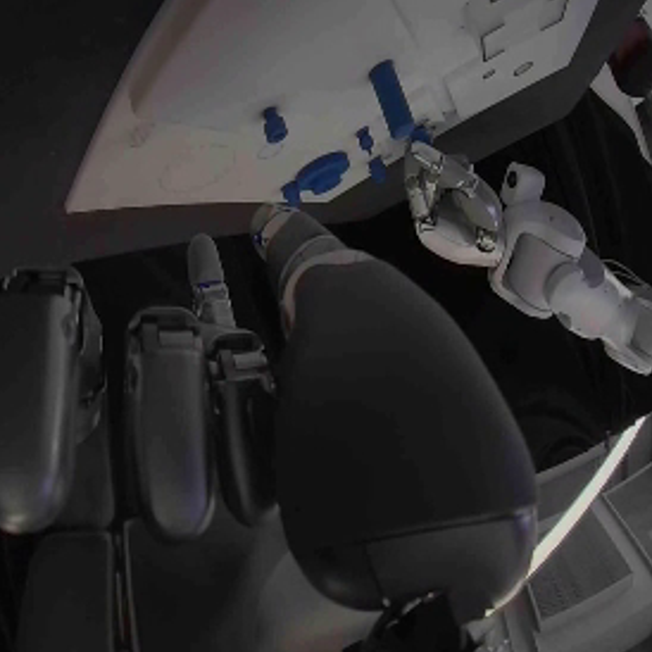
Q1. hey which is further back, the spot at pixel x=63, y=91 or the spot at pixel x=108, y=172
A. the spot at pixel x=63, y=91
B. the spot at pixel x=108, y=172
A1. B. the spot at pixel x=108, y=172

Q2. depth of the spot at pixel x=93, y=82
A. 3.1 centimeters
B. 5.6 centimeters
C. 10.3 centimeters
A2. C. 10.3 centimeters

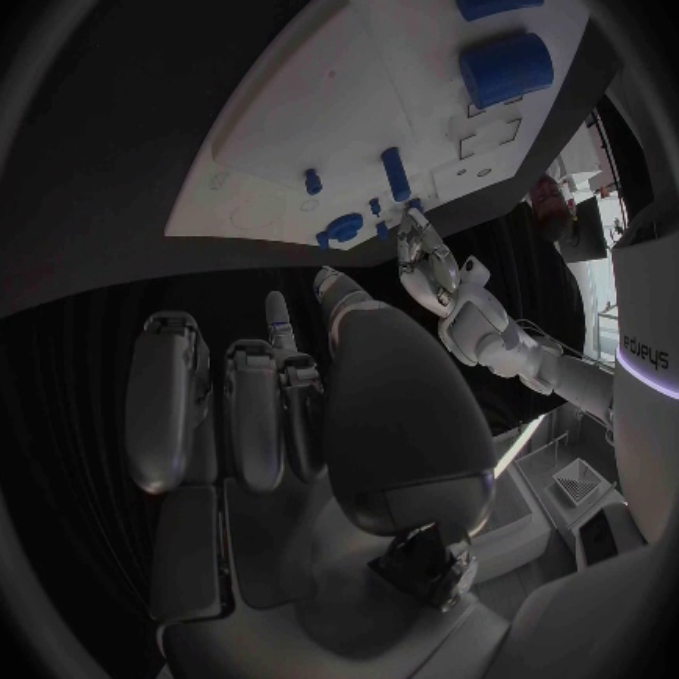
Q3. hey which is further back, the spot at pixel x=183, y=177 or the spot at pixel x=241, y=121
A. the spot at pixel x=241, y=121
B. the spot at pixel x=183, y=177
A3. B. the spot at pixel x=183, y=177

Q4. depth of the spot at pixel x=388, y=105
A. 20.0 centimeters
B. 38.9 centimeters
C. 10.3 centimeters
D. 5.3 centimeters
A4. C. 10.3 centimeters

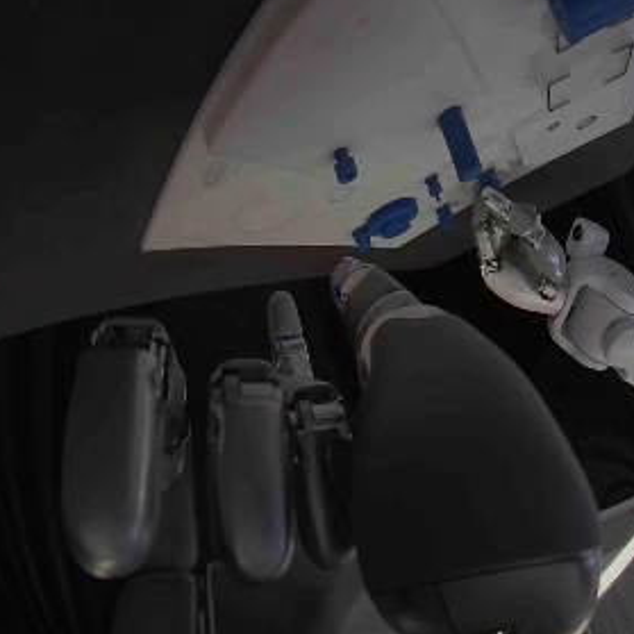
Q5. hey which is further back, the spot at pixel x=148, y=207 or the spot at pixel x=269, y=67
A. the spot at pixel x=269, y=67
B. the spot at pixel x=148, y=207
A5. B. the spot at pixel x=148, y=207

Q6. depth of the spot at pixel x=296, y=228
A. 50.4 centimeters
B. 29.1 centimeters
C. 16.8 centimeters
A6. B. 29.1 centimeters

